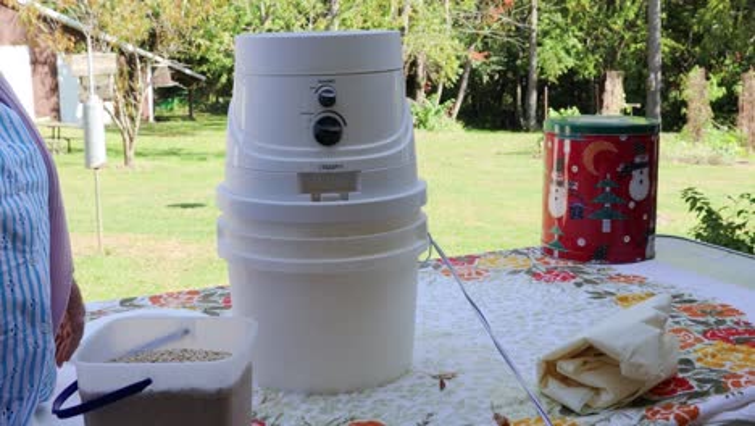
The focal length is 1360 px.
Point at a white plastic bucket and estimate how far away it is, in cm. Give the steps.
Pixel: (329, 320)
Edge pixels: (234, 313), (413, 321)
Apparent span = √((413 - 234)² + (321 - 313)²) = 179 px
True span ≈ 27.6 cm
Distance = focal length · true span / apparent span = 1360 · 27.6 / 179 = 209.7 cm
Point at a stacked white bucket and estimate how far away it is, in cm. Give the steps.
Pixel: (321, 208)
Edge pixels: (315, 34), (331, 389)
Apparent span = √((331 - 315)² + (389 - 34)²) = 355 px
True span ≈ 54.2 cm
Distance = focal length · true span / apparent span = 1360 · 54.2 / 355 = 207.6 cm
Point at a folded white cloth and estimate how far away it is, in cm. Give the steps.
Pixel: (612, 359)
Edge pixels: (546, 394), (667, 333)
Apparent span = √((667 - 546)² + (394 - 333)²) = 136 px
True span ≈ 20.9 cm
Distance = focal length · true span / apparent span = 1360 · 20.9 / 136 = 209.0 cm
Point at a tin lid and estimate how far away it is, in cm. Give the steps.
Pixel: (600, 125)
Edge pixels: (544, 126), (659, 125)
Apparent span = √((659 - 544)² + (126 - 125)²) = 115 px
True span ≈ 23.2 cm
Distance = focal length · true span / apparent span = 1360 · 23.2 / 115 = 274.4 cm
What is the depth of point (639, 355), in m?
2.074
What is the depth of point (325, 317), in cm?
206.5
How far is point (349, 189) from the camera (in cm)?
206.6
